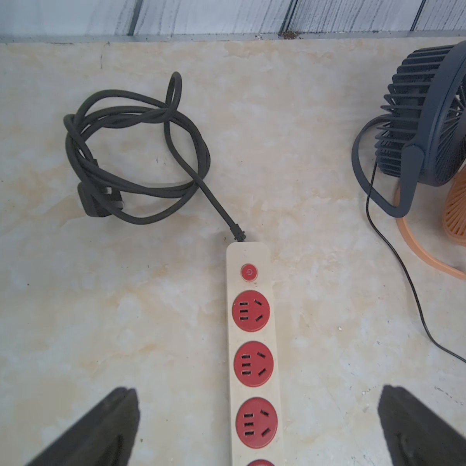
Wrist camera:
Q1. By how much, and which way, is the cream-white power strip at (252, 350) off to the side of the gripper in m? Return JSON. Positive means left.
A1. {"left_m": -0.003}

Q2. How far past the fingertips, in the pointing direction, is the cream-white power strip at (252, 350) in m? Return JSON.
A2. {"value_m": 0.109}

